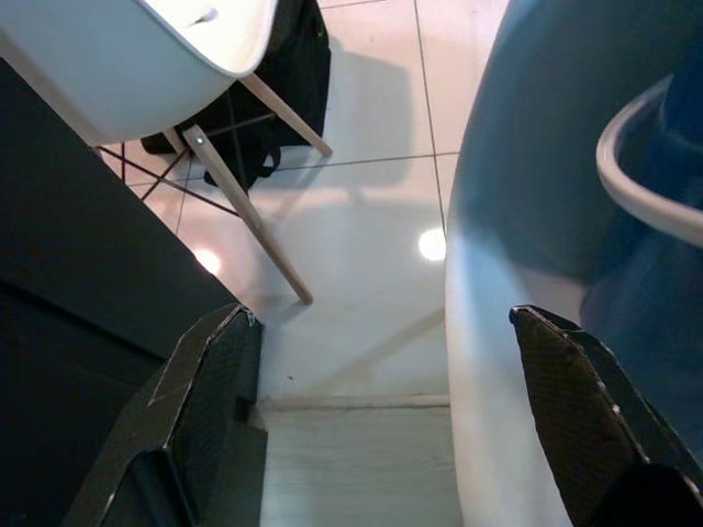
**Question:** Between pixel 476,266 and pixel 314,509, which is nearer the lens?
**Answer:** pixel 476,266

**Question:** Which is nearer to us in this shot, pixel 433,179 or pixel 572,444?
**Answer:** pixel 572,444

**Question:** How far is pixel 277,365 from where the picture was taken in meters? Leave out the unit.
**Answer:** 0.873

